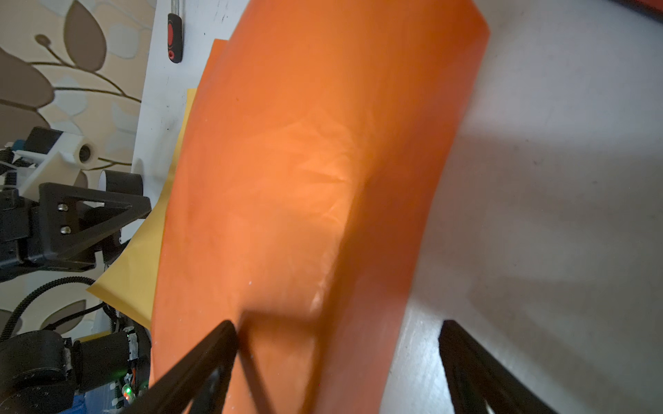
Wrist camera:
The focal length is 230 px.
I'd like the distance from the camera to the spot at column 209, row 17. 31.3 centimetres
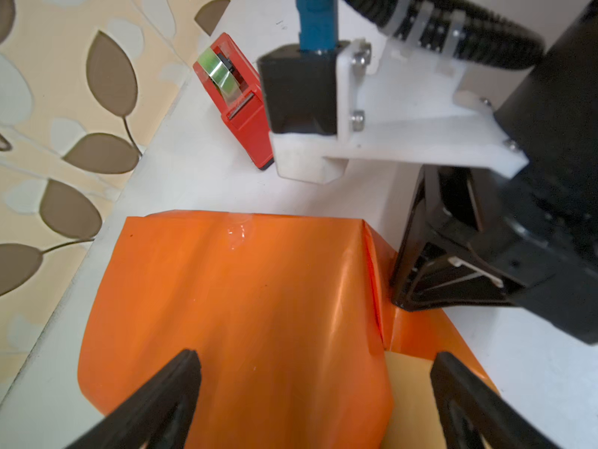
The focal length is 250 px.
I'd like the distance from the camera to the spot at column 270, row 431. 10.6 centimetres
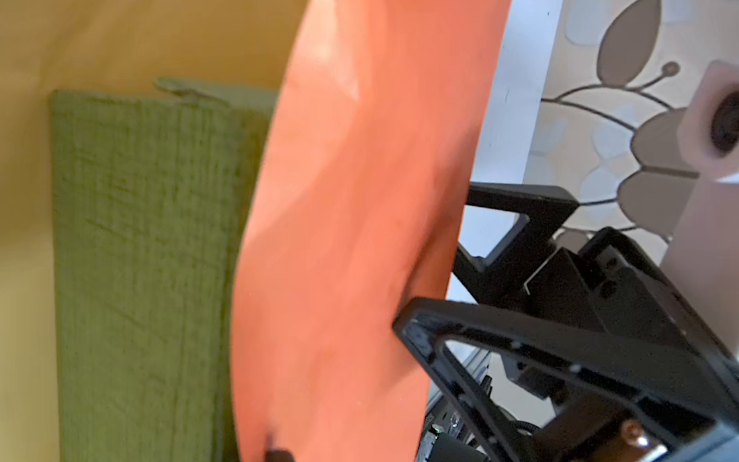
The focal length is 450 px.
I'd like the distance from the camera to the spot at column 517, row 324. 16.5 centimetres
